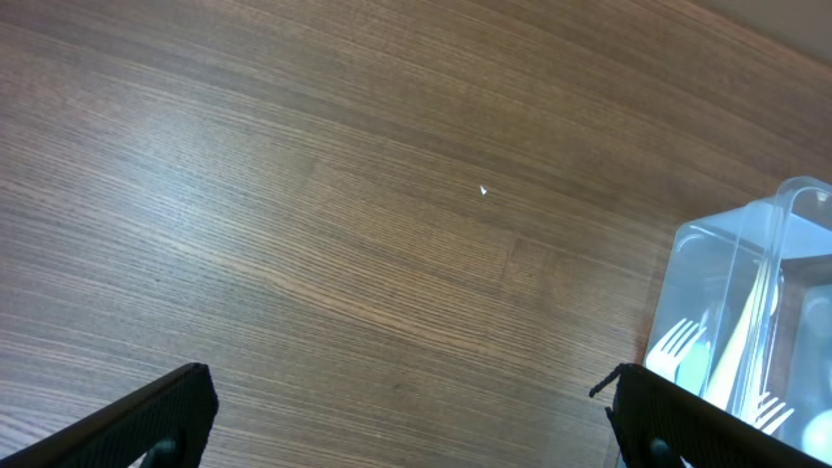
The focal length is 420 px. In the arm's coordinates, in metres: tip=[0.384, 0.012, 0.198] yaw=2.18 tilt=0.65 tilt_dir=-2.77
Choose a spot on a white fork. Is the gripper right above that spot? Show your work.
White fork: at (767, 411)
Spot straight below the gripper: (363, 331)
Gap right in the picture ≈ 0.335 m
Gap up in the picture ≈ -0.065 m
Picture right, in the arm's axes = (cos(yaw), sin(yaw)) = (cos(2.18), sin(2.18)) = (-0.572, 0.820)
Picture up, in the arm's axes = (-sin(yaw), cos(yaw)) = (-0.820, -0.572)
Move = gap right × picture right + gap up × picture up = 0.335 × (-0.572, 0.820) + (-0.065) × (-0.820, -0.572) = (-0.138, 0.312) m
New position = tip + move = (0.384, 0.012) + (-0.138, 0.312) = (0.246, 0.324) m
Length of the move = √((-0.138)² + 0.312²) = 0.341 m
Lined up (within 0.02 m)? 0.341 ≥ 0.02, so no
